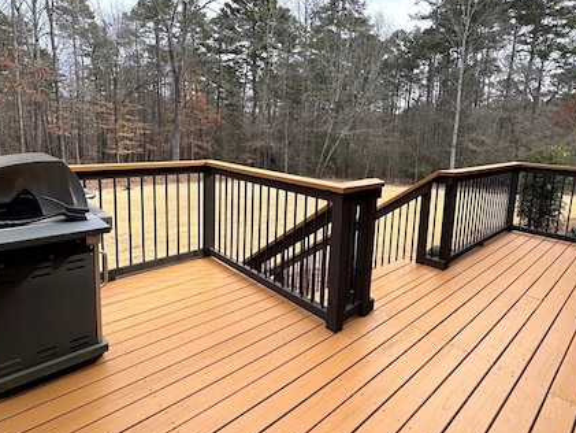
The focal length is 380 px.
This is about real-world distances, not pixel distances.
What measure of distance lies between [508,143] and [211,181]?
44.3ft

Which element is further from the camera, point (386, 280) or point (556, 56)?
point (556, 56)

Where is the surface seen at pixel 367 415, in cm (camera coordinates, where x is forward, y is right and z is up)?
(176, 36, -87)

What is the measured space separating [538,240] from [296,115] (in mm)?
12182

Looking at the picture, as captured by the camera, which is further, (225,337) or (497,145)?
(497,145)

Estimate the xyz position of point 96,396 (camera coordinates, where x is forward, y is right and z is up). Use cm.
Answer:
(189, -87, -81)

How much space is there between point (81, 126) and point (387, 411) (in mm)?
13699

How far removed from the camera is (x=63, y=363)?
1.98 m

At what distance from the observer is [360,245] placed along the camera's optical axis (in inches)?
95.4

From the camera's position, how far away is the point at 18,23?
9.48m

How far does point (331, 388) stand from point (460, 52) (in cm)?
1429

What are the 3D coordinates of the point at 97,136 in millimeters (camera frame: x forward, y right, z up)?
(13477, -6652, 2916)

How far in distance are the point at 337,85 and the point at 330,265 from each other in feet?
43.4

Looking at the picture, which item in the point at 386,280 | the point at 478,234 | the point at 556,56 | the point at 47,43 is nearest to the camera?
the point at 386,280

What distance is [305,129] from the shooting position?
1545 cm

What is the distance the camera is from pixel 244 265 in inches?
130

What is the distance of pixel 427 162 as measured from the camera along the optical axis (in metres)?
15.6

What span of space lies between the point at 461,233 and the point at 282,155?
12772mm

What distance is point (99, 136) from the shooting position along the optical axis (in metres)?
13.5

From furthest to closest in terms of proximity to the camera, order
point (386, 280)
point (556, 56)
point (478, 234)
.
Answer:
point (556, 56), point (478, 234), point (386, 280)

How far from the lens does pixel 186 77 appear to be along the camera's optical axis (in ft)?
42.8

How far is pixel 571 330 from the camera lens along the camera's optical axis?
2.44m

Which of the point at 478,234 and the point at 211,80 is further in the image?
the point at 211,80
